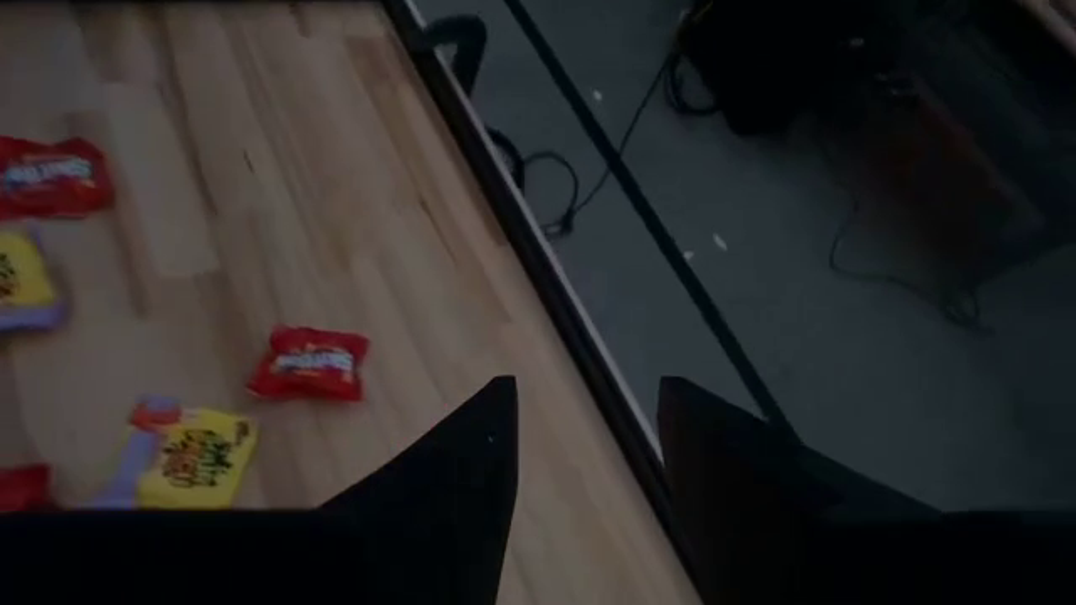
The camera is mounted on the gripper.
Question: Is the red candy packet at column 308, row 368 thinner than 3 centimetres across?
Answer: No

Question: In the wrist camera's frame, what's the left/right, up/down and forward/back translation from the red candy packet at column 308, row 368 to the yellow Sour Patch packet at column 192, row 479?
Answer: 5.6 centimetres to the left, 6.8 centimetres down and 5.2 centimetres back

